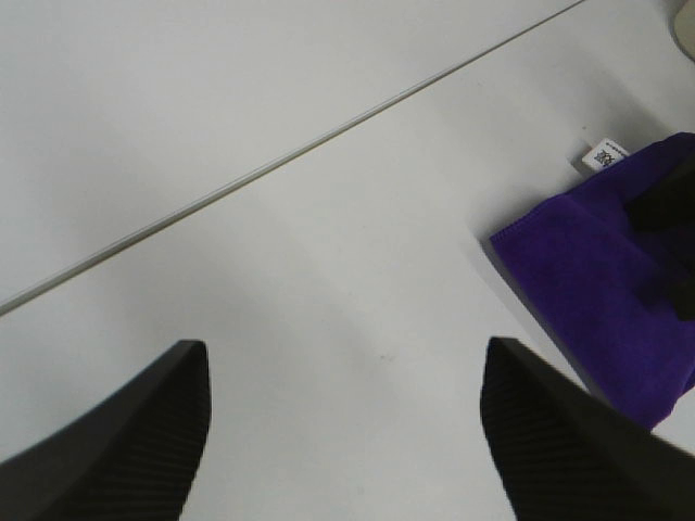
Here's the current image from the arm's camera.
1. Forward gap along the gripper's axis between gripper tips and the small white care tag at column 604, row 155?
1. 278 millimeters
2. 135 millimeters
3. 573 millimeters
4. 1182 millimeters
1
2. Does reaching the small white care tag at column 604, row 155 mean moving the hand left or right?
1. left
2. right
2
